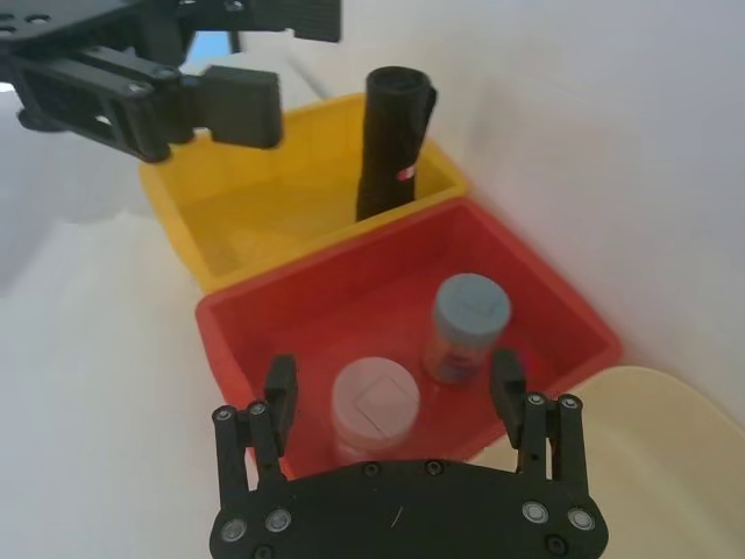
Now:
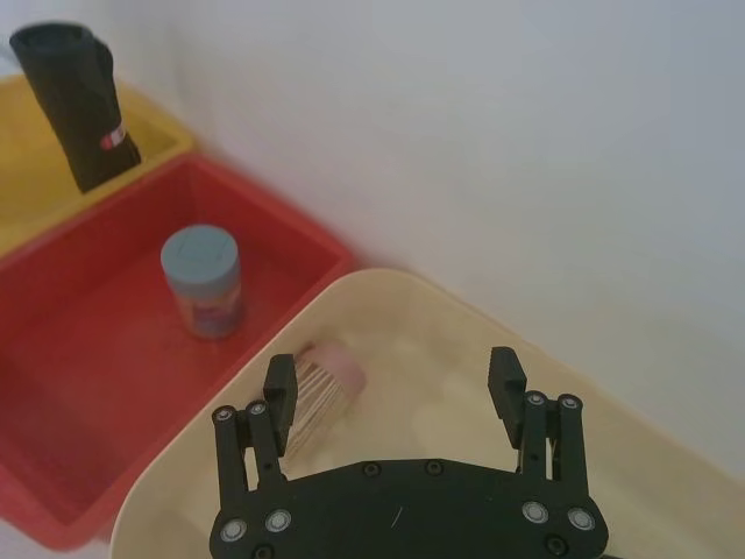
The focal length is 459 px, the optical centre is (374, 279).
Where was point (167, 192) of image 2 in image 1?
[433, 230]
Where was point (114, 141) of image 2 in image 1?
[408, 175]
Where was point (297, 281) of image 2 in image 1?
[536, 349]
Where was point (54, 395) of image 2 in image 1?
[299, 391]
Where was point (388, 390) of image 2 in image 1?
[620, 503]
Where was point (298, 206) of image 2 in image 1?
[561, 274]
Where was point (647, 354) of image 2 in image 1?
out of view
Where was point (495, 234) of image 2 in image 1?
out of view
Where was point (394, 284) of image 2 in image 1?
[667, 391]
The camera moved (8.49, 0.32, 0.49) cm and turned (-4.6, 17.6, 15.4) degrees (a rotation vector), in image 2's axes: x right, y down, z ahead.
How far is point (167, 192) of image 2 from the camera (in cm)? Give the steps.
Match in image 1: (433, 230)
Lens distortion: small
With the camera's turn undone = (433, 230) rotated by (4.6, -17.6, -15.4) degrees = (272, 197)
Shift in x = 272 - 167 = 105 px
Pixels from centre = 272 - 374 = -102 px
Depth = (focal length * move right - pixels from centre * move ahead) / shift = (459 * 8.49 - (-102) * 0.49) / 105 = (3896.91 - (-49.98)) / 105 = 3946.89 / 105 = 37.6 cm
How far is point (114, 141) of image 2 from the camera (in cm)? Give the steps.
Match in image 1: (408, 175)
Lens distortion: small
With the camera's turn undone = (408, 175) rotated by (4.6, -17.6, -15.4) degrees = (229, 145)
Shift in x = 229 - 114 = 115 px
Pixels from centre = 229 - 374 = -145 px
Depth = (focal length * move right - pixels from centre * move ahead) / shift = (459 * 8.49 - (-145) * 0.49) / 115 = (3896.91 - (-71.05)) / 115 = 3967.96 / 115 = 34.5 cm
